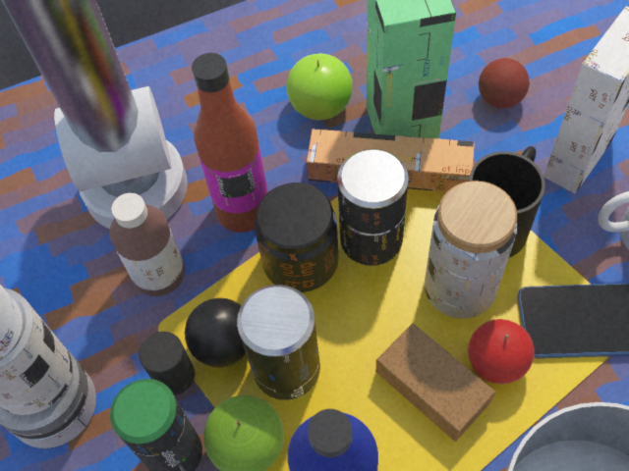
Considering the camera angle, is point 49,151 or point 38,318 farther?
point 49,151

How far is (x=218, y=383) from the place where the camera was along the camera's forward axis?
79.1 centimetres

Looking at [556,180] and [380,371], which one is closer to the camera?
[380,371]

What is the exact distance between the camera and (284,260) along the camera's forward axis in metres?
0.772

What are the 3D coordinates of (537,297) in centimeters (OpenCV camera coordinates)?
(22.2, 6.2, 81.1)

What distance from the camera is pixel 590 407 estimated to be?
670 mm

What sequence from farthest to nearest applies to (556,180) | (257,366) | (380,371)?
(556,180)
(380,371)
(257,366)

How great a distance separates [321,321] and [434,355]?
12.3 cm

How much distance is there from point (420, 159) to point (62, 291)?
0.402 m

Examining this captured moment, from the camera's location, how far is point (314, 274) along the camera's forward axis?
80.2cm

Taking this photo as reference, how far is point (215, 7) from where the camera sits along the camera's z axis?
207.1cm

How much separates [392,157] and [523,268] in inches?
7.52

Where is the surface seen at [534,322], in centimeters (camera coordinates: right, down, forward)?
(21.5, 8.5, 79.8)

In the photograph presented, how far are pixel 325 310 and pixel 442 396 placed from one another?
0.501ft

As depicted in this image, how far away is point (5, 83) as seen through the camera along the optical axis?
1977 mm

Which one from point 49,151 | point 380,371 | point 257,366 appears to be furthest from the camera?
point 49,151

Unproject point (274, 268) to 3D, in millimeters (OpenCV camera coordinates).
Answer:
(-39, 32, 798)

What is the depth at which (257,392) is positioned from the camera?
0.785 metres

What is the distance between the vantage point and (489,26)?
1.009 metres

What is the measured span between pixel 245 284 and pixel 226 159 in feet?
0.485

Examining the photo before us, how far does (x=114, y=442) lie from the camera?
76.9 centimetres

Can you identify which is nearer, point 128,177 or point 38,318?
point 38,318

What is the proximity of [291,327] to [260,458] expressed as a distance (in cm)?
12.0
